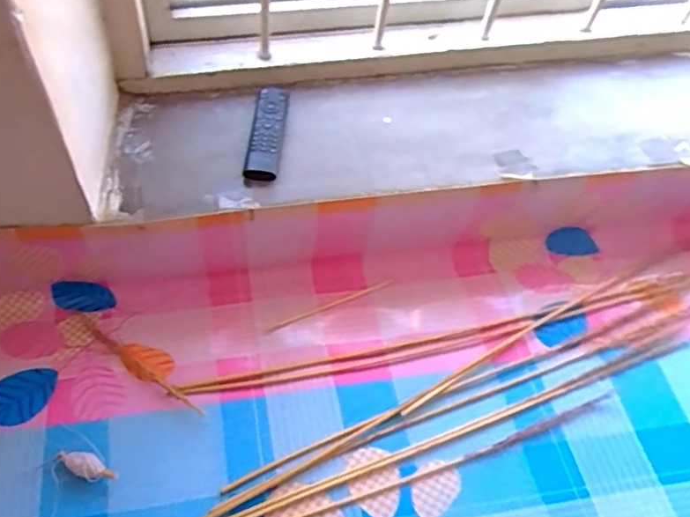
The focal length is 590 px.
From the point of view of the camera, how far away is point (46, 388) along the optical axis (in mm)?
725

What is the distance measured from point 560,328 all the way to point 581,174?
0.208 meters

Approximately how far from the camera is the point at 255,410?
2.400 ft

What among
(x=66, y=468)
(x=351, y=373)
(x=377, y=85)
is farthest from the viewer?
(x=377, y=85)

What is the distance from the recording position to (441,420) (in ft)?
2.471

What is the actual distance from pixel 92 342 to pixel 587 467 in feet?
2.114

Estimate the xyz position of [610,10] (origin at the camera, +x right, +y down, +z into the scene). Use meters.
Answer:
(0.382, -0.361, 0.892)

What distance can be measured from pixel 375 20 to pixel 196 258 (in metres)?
0.414

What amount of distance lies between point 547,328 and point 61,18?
74.0cm

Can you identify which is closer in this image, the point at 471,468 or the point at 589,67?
the point at 471,468

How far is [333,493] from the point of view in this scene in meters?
0.697

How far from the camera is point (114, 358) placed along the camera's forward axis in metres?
0.759

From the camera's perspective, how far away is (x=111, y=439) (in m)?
0.705

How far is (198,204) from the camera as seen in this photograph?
72.3 cm

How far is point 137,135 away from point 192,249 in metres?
0.178

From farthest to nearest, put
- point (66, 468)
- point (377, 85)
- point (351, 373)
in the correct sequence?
point (377, 85), point (351, 373), point (66, 468)

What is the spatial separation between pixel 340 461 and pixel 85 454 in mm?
301

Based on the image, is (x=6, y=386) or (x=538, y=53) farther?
(x=538, y=53)

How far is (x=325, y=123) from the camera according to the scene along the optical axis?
32.02 inches

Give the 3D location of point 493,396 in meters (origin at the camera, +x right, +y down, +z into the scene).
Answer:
(0.188, 0.177, 0.778)

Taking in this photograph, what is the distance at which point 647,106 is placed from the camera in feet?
2.912

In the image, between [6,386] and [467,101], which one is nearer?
[6,386]

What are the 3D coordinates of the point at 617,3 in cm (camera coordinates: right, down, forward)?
(38.8, -36.8, 88.5)
